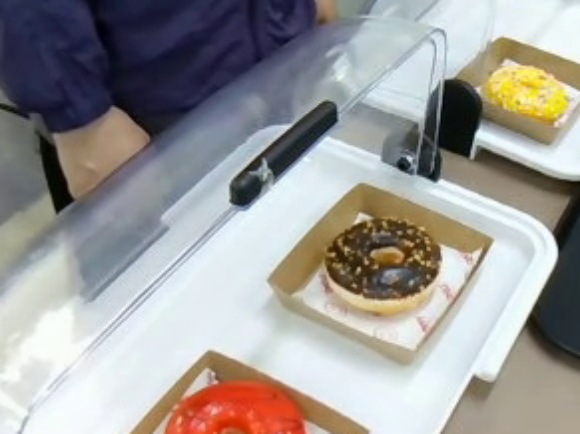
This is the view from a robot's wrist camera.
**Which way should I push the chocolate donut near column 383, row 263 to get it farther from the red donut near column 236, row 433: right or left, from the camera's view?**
Right

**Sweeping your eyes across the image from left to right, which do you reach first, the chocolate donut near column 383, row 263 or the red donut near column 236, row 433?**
The red donut

